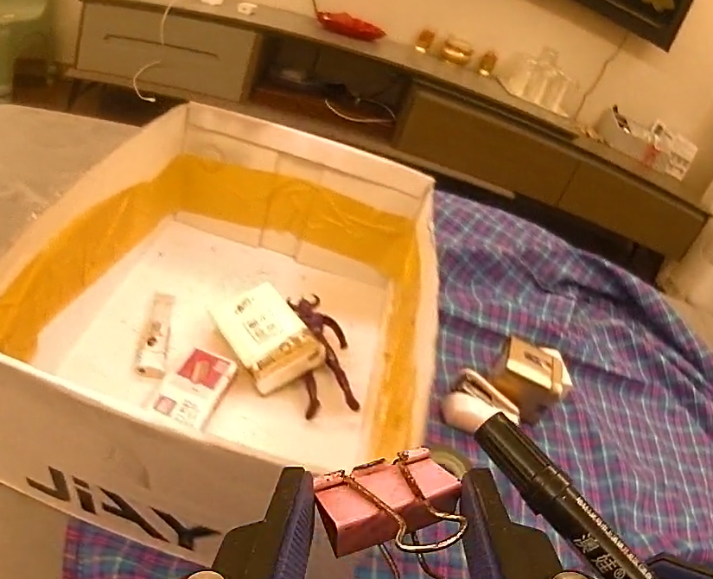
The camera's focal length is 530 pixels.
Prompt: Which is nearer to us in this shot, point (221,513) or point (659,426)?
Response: Point (221,513) is closer.

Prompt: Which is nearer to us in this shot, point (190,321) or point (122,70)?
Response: Point (190,321) is closer.

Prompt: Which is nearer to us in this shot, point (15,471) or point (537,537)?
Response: Point (537,537) is closer.

